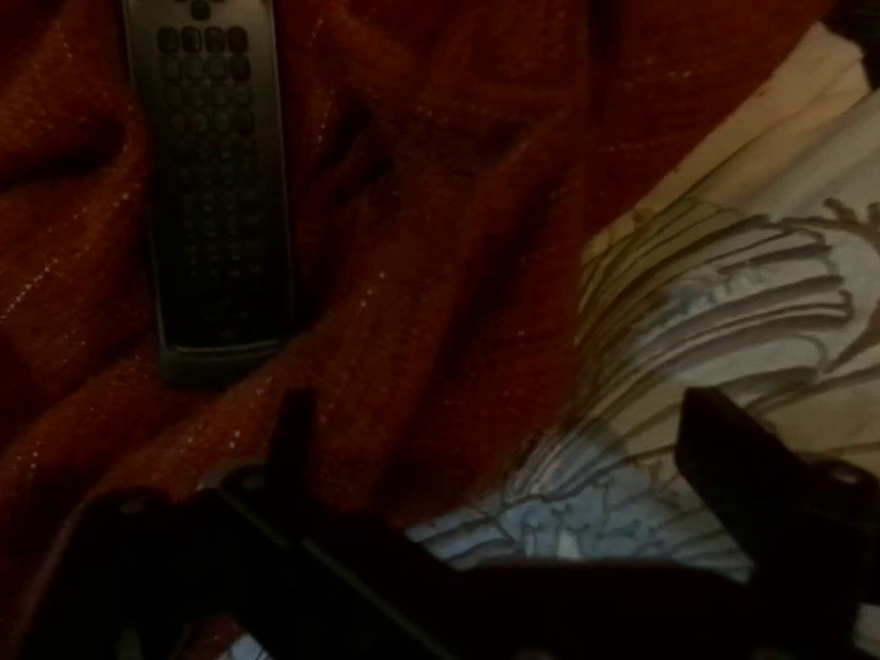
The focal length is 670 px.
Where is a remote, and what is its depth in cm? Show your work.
Location: (219, 201)
Edge pixels: (151, 196), (285, 183)
Size in the image = √((285 - 151)² + (196 - 183)²) = 135 px
Real size ≈ 4.4 cm
Distance from the camera = focal length × real size / size in the image = 670 × 4.4 / 135 = 21.8 cm
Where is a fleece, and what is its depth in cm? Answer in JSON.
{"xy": [33, 275], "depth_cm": 22.0}
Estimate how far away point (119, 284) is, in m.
0.227
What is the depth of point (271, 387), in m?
0.198
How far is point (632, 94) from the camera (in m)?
0.206
